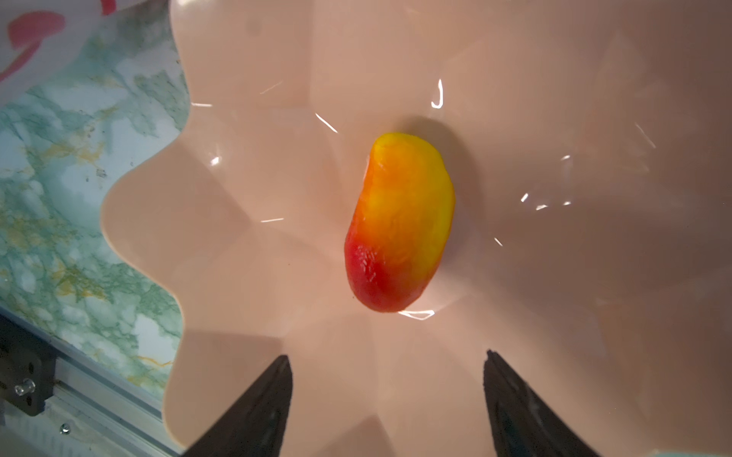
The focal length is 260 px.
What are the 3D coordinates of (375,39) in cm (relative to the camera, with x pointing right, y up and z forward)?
(-0.5, 7.2, 10.7)

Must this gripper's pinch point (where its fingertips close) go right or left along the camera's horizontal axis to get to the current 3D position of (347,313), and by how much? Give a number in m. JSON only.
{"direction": "left", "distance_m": 0.023}

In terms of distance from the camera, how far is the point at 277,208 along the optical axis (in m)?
0.15

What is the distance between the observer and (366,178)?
115 millimetres

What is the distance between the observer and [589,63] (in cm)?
8.8

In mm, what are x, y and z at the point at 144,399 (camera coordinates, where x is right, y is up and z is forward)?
(-210, -144, 221)

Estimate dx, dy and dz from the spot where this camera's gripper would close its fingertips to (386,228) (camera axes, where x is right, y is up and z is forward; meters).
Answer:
(0.001, 0.048, 0.013)

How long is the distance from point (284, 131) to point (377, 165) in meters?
0.06

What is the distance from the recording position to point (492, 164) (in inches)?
4.75

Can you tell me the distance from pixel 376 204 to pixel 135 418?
0.30 meters

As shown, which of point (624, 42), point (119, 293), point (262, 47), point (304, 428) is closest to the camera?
point (624, 42)

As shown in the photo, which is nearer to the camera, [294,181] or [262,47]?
[262,47]

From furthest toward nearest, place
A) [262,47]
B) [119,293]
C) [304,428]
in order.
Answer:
[119,293], [304,428], [262,47]

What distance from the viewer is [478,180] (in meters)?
0.13

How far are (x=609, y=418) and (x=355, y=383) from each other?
119mm

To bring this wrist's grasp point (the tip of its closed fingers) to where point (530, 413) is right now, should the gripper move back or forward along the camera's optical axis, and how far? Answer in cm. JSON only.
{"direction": "back", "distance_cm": 2.8}

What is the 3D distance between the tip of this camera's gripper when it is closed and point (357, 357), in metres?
0.07

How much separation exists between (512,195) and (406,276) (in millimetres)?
63

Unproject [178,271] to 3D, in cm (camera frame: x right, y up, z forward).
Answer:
(-10.6, -2.3, 12.9)

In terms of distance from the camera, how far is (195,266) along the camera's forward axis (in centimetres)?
13.4

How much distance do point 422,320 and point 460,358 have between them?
27 mm

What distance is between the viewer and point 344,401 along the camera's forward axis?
0.15 metres

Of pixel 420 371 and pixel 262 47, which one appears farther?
pixel 420 371

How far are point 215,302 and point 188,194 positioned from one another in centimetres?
5.6

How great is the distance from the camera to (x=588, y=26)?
8.3 centimetres

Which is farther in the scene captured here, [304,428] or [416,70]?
[304,428]

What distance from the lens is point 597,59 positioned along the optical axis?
0.09m
